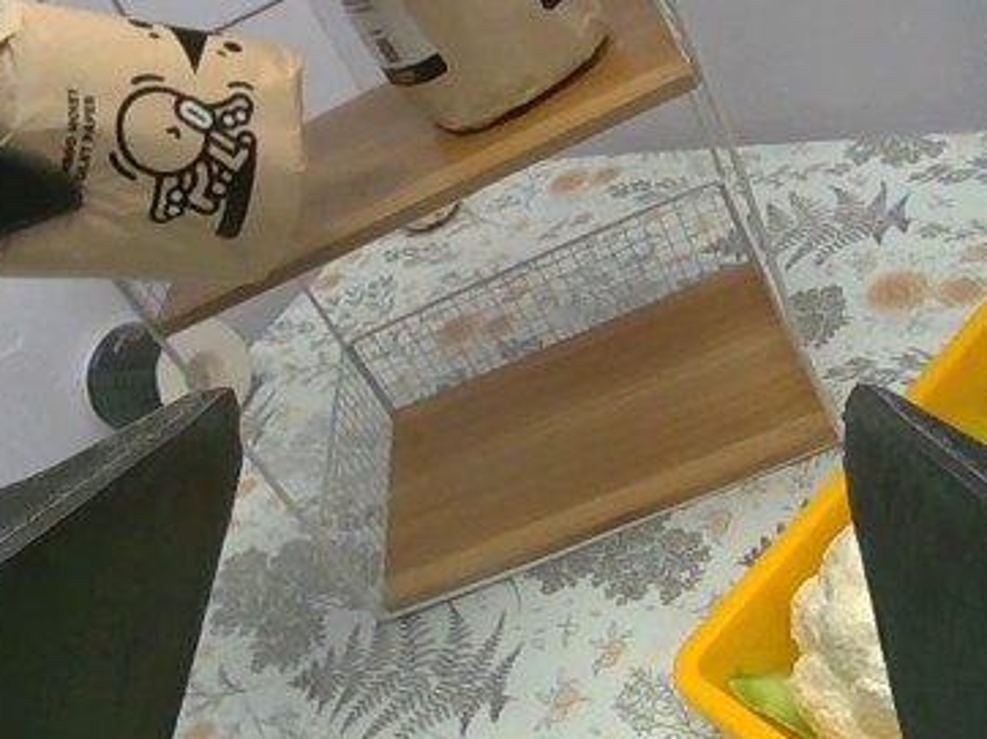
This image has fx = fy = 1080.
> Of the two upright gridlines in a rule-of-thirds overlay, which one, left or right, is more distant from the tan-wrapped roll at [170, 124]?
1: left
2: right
2
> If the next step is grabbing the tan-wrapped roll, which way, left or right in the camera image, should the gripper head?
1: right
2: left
2
